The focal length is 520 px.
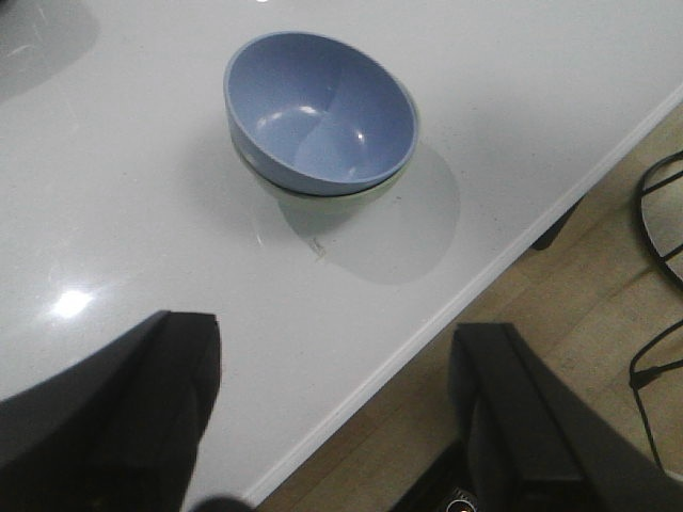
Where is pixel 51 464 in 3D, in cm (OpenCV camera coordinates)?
(-3.8, 3.0, 6.9)

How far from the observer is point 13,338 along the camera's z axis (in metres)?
0.339

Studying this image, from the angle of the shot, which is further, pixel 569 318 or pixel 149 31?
pixel 569 318

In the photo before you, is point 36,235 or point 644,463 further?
point 36,235

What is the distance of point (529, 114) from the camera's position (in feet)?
1.472

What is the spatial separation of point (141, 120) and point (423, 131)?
23.1 centimetres

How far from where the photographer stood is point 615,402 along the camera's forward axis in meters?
1.116

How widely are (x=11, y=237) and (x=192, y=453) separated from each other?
349 millimetres

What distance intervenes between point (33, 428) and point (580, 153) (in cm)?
44.1

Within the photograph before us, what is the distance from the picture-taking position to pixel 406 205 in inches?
15.77

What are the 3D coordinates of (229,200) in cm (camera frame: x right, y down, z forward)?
(-8.5, -2.4, 39.6)

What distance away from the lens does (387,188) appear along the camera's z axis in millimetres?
351

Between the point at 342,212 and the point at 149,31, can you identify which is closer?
the point at 342,212

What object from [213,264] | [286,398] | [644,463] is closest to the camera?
[644,463]

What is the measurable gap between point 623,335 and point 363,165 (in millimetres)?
1044

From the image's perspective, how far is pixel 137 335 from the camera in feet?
0.320

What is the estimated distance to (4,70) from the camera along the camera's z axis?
44.8 centimetres

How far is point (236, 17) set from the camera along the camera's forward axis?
0.491 meters

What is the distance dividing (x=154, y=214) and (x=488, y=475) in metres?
0.346

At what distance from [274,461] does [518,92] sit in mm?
356

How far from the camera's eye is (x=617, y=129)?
1.463 feet

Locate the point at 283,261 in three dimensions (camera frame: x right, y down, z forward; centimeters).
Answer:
(-4.2, 2.1, 37.3)

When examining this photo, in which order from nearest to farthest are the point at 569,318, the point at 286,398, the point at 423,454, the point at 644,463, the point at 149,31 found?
the point at 644,463, the point at 286,398, the point at 149,31, the point at 423,454, the point at 569,318
